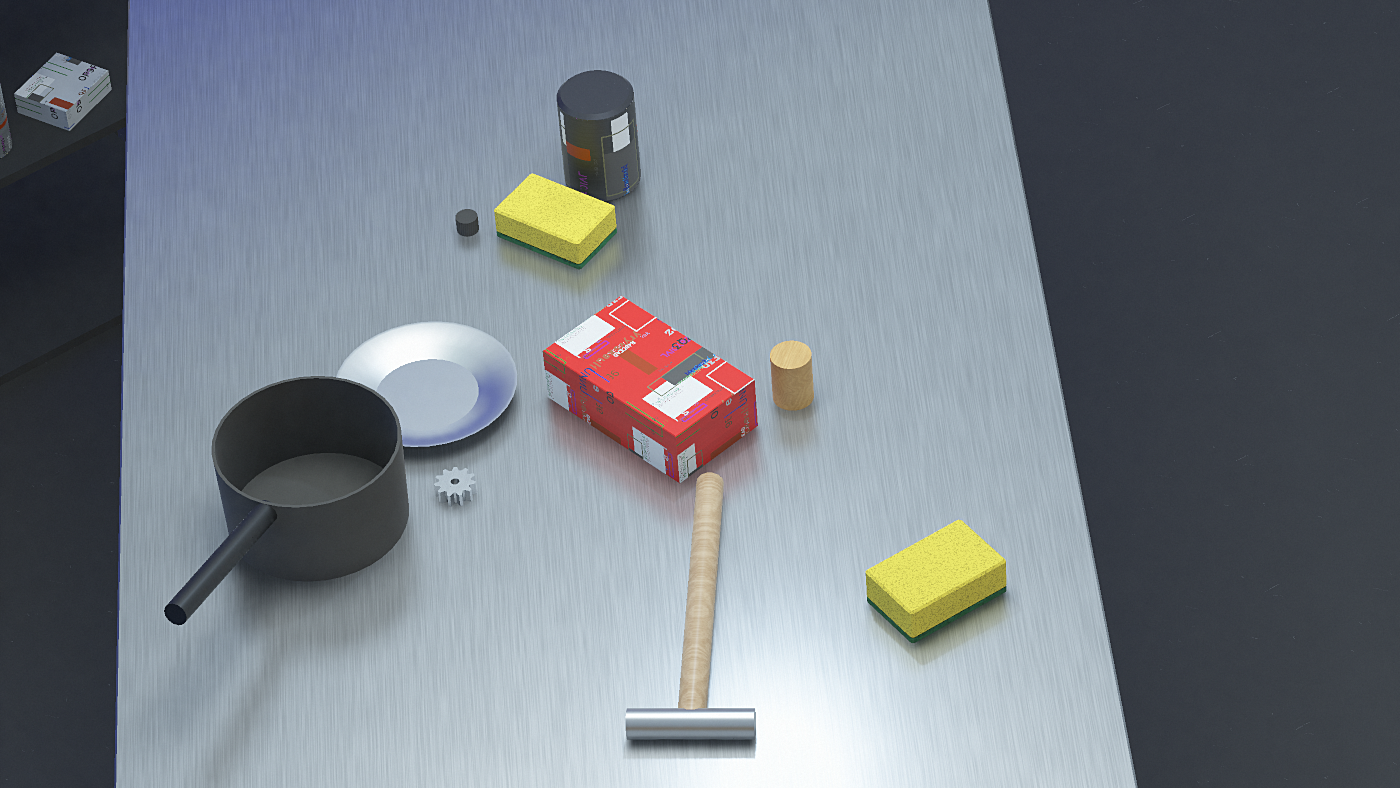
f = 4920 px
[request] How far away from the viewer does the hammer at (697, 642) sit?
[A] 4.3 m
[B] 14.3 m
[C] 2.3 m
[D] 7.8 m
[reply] A
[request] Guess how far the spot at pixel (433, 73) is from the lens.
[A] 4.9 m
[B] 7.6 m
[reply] A
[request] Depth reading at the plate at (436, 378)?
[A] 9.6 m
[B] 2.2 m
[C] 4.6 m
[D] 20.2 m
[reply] C
